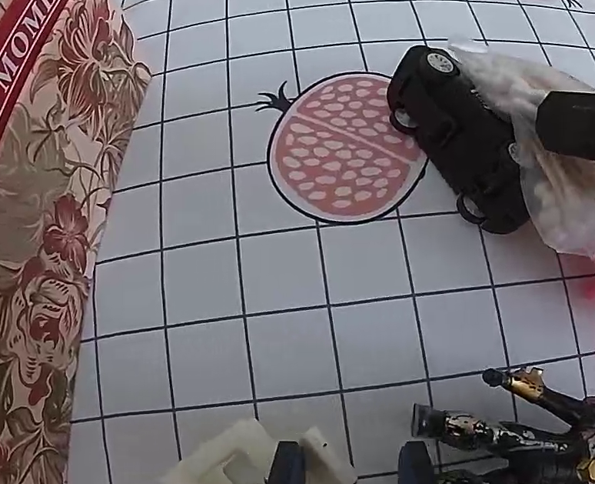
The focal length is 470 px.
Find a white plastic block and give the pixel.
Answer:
(225,475)

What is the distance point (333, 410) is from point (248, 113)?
0.389 feet

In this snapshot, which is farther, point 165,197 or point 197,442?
point 165,197

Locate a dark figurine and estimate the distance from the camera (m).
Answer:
[556,461], 0.108 m

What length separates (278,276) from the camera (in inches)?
6.37

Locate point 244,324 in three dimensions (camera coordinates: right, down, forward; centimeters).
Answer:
(-1.8, 2.7, 15.7)

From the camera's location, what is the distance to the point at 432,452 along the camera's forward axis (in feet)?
0.449

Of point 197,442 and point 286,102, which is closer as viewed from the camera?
point 197,442

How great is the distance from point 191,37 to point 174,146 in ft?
0.206

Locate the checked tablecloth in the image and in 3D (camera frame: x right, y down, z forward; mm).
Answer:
(211, 236), at (-31, -2, 169)

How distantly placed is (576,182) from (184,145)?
14.2 cm

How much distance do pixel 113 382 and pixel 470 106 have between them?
0.155 meters

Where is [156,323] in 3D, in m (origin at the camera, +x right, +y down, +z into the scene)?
(-0.050, 0.027, 0.160)

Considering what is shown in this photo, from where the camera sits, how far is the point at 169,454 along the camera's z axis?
0.473 ft

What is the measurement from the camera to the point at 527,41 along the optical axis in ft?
0.630

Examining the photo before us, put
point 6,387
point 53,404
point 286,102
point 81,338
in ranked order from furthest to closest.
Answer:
point 286,102 > point 81,338 > point 53,404 > point 6,387

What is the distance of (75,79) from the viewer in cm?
14.1

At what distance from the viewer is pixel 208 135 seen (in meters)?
0.185

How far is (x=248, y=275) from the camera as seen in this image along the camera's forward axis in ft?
0.535

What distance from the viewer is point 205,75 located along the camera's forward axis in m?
0.197
